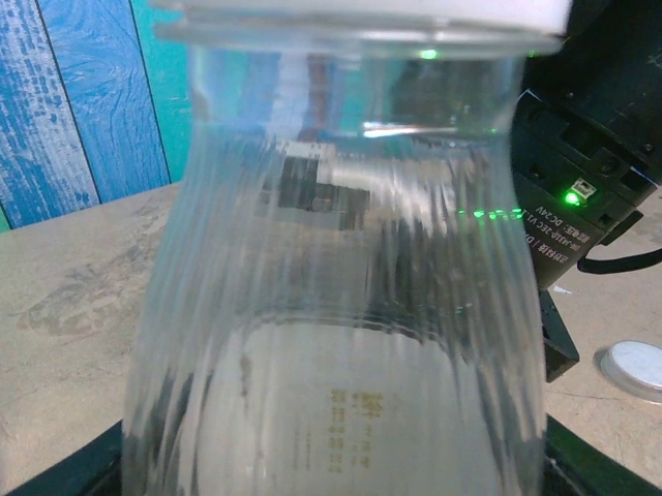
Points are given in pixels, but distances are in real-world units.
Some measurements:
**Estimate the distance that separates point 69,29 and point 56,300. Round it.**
approx 0.31 m

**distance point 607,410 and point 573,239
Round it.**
I get 0.14 m.

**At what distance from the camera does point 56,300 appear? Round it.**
0.31 m from the camera.

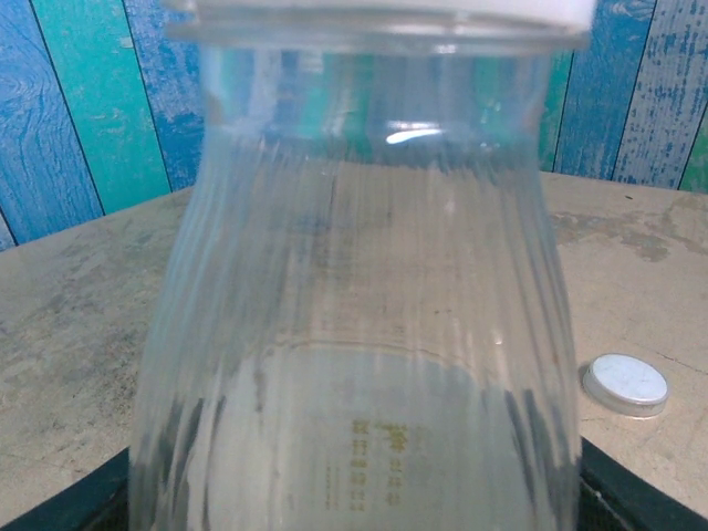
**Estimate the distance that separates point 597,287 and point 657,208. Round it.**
approx 0.22 m

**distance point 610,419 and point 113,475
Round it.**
I get 0.24 m.

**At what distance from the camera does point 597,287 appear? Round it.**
0.34 m from the camera.

